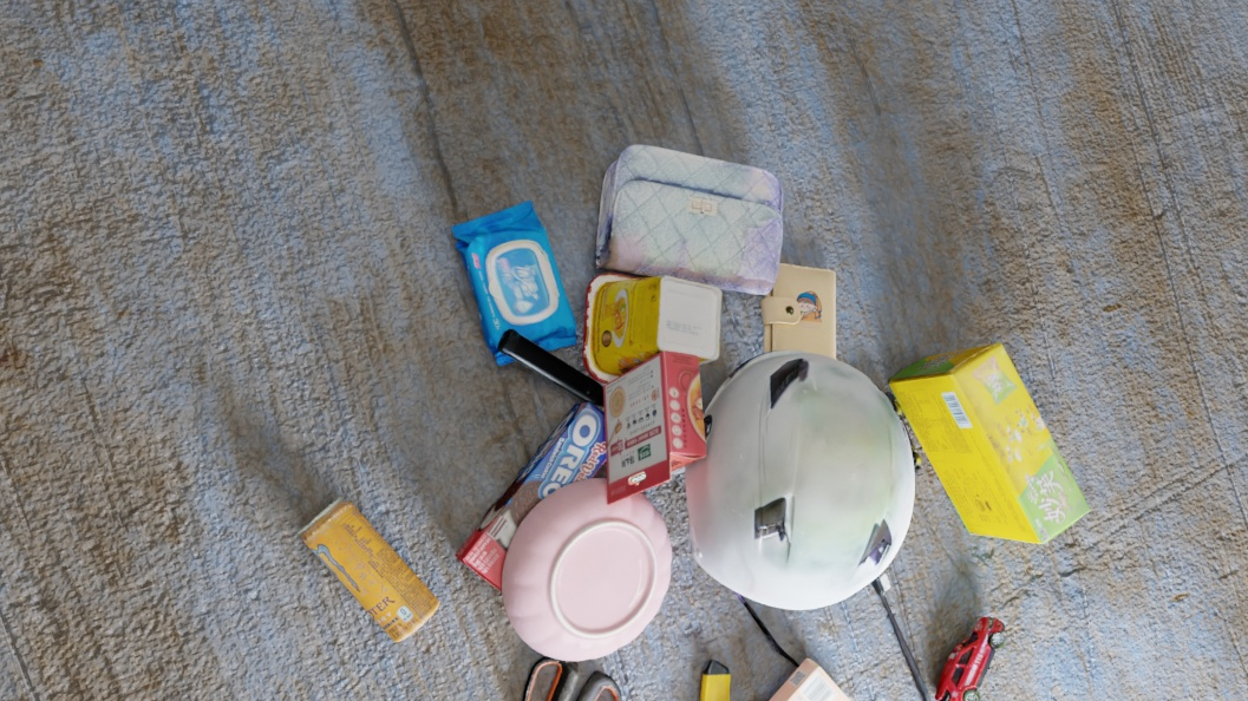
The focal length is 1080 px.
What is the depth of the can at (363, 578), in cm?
105.4
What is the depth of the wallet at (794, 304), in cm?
119.5
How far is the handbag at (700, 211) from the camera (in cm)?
115.1
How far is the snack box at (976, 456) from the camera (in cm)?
118.2
